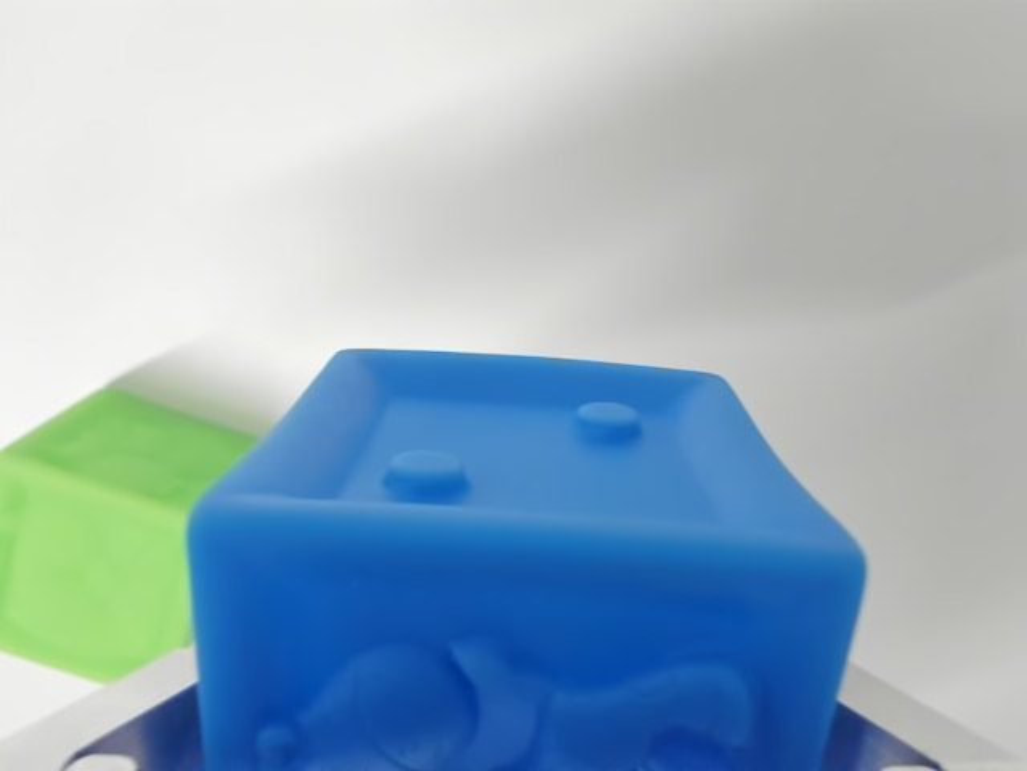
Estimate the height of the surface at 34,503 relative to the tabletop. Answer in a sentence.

Its height is 5.2 cm.

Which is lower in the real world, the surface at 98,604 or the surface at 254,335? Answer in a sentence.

The surface at 254,335 is lower.

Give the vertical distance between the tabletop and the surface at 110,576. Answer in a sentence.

It's 5.1 cm up.

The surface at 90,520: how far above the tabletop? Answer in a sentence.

It's 5.1 cm up.

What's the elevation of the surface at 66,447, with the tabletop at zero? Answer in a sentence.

Its height is 3.8 cm.

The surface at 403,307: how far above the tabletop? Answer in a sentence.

Its height is 0.0 cm.

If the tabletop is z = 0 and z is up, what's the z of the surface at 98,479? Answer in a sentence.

Its height is 4.8 cm.

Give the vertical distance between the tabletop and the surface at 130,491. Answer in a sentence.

It's 4.9 cm up.

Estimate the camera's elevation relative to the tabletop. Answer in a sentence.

The camera is at 23.0 cm.

